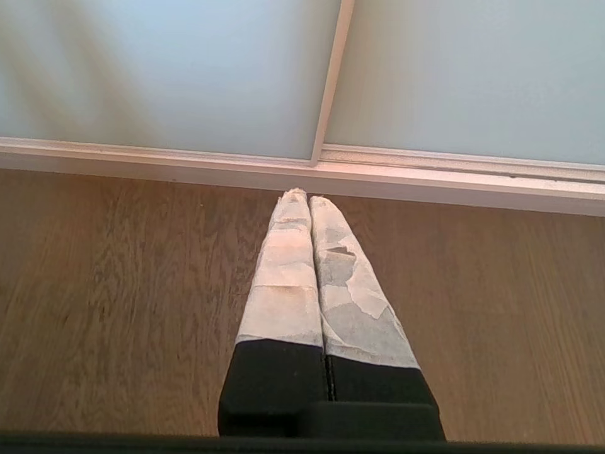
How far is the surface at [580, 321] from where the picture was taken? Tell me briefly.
Estimated at 31.9 inches.

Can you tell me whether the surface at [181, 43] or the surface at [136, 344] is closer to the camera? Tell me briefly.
The surface at [181, 43], it seems.

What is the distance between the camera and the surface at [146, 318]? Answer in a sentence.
It's 27.4 inches away.

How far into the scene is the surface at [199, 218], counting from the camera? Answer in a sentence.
I'd estimate 31.1 inches.

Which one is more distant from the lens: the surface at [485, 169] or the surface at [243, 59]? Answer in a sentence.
My answer is the surface at [485, 169].

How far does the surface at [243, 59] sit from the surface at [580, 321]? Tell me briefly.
Straight line: 30.4 inches.

